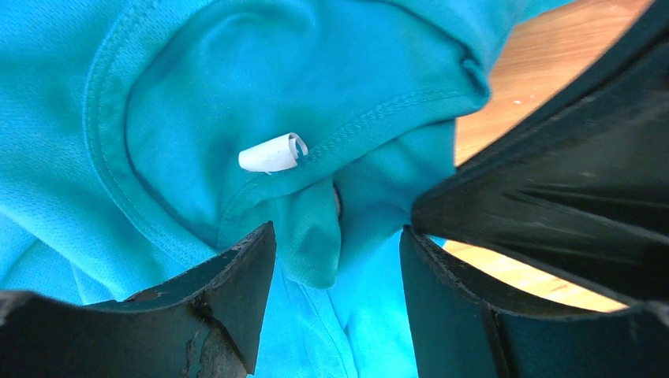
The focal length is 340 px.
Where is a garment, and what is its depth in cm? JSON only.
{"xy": [198, 95], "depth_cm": 14.7}
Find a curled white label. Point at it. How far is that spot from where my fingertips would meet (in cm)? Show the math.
Where the fingertips would meet: pixel (337, 232), depth ≈ 14.9 cm
Curled white label: pixel (272, 154), depth ≈ 13.4 cm
Ahead = object depth − fingertip depth = 13.4 − 14.9 = -1.5 cm
Right of the fingertips ≈ -2.5 cm
Down from the fingertips ≈ -3.2 cm
Total distance = √(ahead² + right² + down²) = √((-1.5)² + (-2.5)² + (-3.2)²) = 4.3 cm
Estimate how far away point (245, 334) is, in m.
0.102
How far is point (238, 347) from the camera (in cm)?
9.5
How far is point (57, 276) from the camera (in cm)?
17.5
